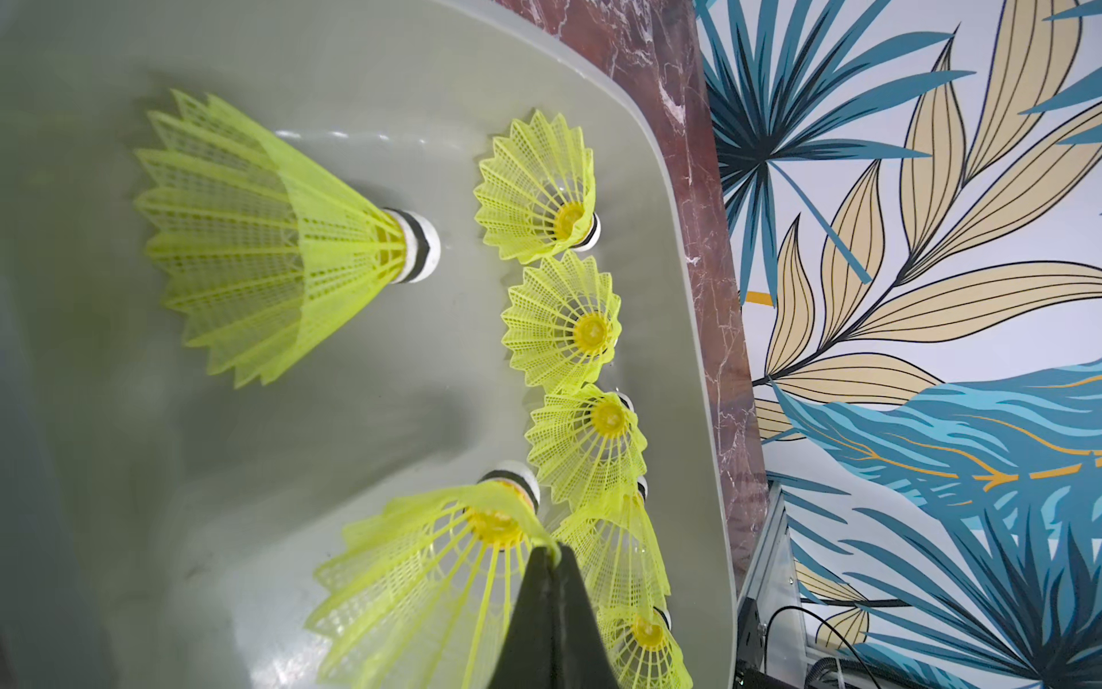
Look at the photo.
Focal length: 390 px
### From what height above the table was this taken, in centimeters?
15.1cm

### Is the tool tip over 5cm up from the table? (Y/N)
Y

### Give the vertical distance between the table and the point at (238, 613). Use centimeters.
0.0cm

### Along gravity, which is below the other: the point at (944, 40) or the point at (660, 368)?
the point at (660, 368)

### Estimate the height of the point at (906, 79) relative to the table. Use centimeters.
18.9cm

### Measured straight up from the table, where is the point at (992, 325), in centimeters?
24.0cm

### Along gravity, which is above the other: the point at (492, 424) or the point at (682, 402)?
the point at (682, 402)

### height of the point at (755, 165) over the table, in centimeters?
3.3cm

